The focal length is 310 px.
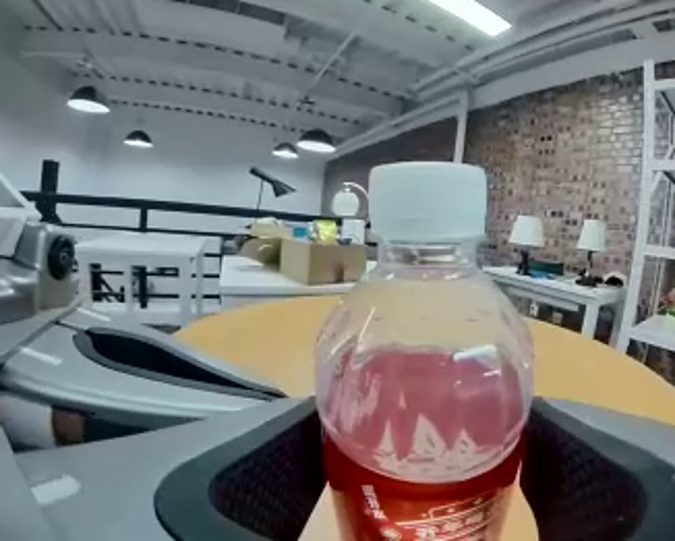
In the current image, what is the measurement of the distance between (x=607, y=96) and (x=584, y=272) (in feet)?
4.822

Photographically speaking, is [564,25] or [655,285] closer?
[655,285]

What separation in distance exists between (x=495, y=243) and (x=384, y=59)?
2512 millimetres

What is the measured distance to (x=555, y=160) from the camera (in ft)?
6.617

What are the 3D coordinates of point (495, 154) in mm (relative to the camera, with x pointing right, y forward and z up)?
(1506, 2641, 1143)

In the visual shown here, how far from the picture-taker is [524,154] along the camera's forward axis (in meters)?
2.319

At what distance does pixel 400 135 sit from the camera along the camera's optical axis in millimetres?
4423

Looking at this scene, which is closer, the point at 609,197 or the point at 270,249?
the point at 270,249

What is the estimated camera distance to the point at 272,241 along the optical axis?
1256 mm

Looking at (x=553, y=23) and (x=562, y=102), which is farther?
(x=562, y=102)

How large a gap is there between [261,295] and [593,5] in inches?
97.26

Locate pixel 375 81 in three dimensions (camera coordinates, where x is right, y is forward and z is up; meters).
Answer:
(0.432, 3.958, 2.650)

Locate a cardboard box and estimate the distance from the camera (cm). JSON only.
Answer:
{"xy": [305, 260], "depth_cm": 105.1}

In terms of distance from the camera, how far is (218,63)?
141.21 inches

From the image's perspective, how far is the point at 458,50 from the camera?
8.801ft

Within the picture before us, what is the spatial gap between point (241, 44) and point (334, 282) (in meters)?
2.843

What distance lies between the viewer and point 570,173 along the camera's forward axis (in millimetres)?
1901

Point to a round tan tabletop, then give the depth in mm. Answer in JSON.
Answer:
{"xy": [613, 372], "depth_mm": 465}

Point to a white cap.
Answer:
[427,206]

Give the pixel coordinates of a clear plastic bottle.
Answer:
[425,430]

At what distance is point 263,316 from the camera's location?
31.15 inches
